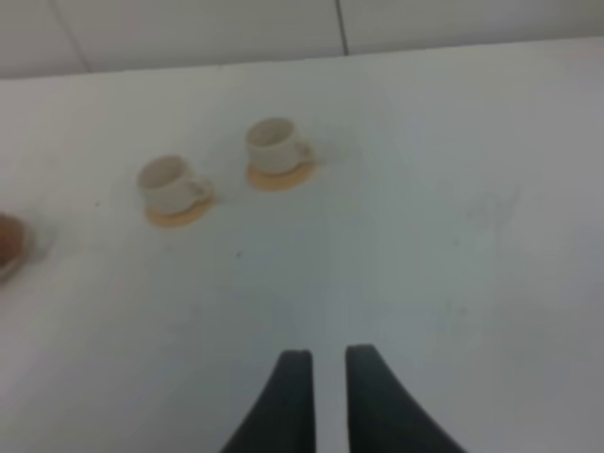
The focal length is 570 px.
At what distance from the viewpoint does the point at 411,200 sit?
1.613 feet

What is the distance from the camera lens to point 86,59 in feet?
2.710

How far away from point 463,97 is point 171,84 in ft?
1.249

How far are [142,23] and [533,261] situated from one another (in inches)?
23.15

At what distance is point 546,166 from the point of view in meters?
0.484

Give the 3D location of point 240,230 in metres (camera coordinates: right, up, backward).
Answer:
(-0.054, -0.001, -0.514)

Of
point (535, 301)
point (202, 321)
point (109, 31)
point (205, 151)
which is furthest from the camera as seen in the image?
point (109, 31)

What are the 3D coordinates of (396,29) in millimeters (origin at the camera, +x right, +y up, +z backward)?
(115, 238, -681)

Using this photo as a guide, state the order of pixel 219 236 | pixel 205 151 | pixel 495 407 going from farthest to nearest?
pixel 205 151, pixel 219 236, pixel 495 407

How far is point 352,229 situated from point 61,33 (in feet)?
1.843

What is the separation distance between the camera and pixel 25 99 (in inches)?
32.22

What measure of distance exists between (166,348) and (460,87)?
395mm

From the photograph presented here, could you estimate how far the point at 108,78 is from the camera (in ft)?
2.643

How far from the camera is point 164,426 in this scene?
0.388m

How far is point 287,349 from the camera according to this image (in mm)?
410

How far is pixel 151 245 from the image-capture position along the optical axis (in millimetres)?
526

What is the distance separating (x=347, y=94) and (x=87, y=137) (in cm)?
32.1

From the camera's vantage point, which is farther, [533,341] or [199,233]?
[199,233]

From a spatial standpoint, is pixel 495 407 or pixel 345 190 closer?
pixel 495 407

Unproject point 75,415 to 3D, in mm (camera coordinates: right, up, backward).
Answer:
(-160, -133, -411)

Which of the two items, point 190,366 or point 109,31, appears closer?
point 190,366

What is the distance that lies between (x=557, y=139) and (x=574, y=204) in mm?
84

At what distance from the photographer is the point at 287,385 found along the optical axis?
0.322 feet
